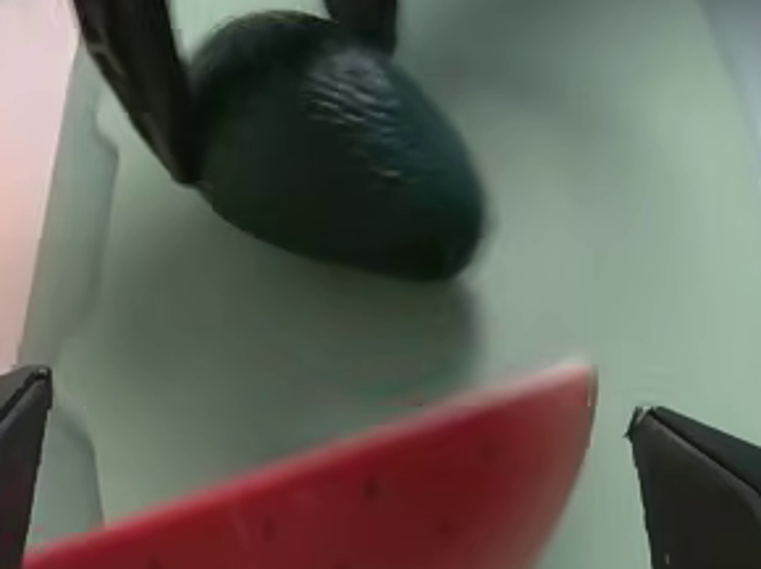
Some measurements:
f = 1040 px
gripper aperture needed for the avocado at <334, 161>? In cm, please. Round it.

Roughly 8 cm.

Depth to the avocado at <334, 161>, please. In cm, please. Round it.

I'd say 25 cm.

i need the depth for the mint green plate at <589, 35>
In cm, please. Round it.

31 cm or so.

